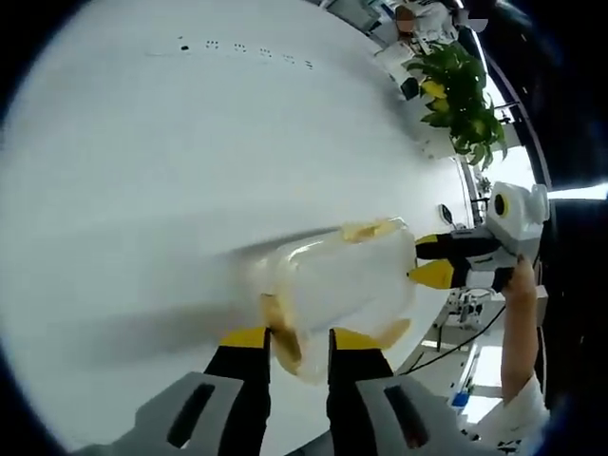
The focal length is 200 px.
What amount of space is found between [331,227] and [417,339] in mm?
369

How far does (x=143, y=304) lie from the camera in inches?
4.62

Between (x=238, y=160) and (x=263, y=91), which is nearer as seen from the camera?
(x=238, y=160)

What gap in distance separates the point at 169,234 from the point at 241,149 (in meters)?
0.106

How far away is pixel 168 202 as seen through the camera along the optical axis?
13.9 cm

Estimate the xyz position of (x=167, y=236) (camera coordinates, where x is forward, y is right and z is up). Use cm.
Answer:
(13.7, -10.7, -0.1)

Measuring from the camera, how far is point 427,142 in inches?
16.92

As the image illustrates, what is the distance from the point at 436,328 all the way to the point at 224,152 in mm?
3430

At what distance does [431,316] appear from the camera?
0.418 meters

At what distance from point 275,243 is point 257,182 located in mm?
62

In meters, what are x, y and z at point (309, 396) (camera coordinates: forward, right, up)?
(0.191, 0.011, -0.202)

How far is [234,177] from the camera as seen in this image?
17.5cm

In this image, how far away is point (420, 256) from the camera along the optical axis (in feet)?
0.718

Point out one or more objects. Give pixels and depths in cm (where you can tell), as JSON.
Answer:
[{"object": "clear container", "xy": [342, 280]}, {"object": "white table", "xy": [171, 161], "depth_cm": 14.1}]

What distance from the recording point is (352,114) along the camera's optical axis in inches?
11.83

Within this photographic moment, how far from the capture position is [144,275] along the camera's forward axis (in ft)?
0.399

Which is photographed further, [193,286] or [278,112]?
[278,112]

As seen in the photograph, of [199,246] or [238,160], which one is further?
[238,160]
